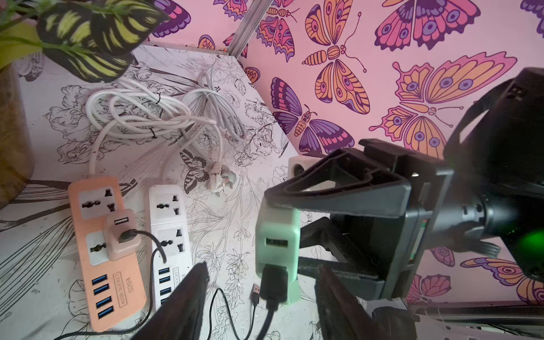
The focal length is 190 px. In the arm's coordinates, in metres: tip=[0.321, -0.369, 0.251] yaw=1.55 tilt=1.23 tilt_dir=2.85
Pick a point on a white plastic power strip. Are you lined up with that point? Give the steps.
White plastic power strip: pixel (165, 208)
Where the gripper would land if it went straight down: (151, 307)
Offset right in the image ≈ -0.025 m (as if seen from straight overhead; perspective puts the point's pixel right of the landing spot)
Offset up in the image ≈ 0.109 m
Image right, in the arm's axes = (cos(yaw), sin(yaw)) = (cos(1.55), sin(1.55)) = (0.021, 1.000)
Image up, in the arm's axes = (-sin(yaw), cos(yaw)) = (-1.000, 0.021)
Move = offset right * image right + offset up * image up = -0.025 * (0.021, 1.000) + 0.109 * (-1.000, 0.021) = (-0.110, -0.023) m
Goal = tip + move = (0.321, -0.369) + (-0.110, -0.023) = (0.211, -0.392) m
Length of the move = sqrt((-0.110)^2 + (-0.023)^2) = 0.112 m
Lined up (within 0.02 m)? 0.112 >= 0.02, so no
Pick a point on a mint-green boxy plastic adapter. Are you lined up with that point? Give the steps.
Mint-green boxy plastic adapter: pixel (278, 221)
Where the gripper would land if it went straight down: (151, 307)
Offset right in the image ≈ 0.004 m
Offset up in the image ≈ 0.024 m
Image right, in the arm's axes = (cos(yaw), sin(yaw)) = (cos(1.55), sin(1.55)) = (0.021, 1.000)
Image up, in the arm's axes = (-sin(yaw), cos(yaw)) = (-1.000, 0.021)
Move = offset right * image right + offset up * image up = 0.004 * (0.021, 1.000) + 0.024 * (-1.000, 0.021) = (-0.024, 0.005) m
Goal = tip + move = (0.321, -0.369) + (-0.024, 0.005) = (0.297, -0.364) m
Length of the move = sqrt((-0.024)^2 + 0.005^2) = 0.025 m
Lined up (within 0.02 m)? 0.025 >= 0.02, so no
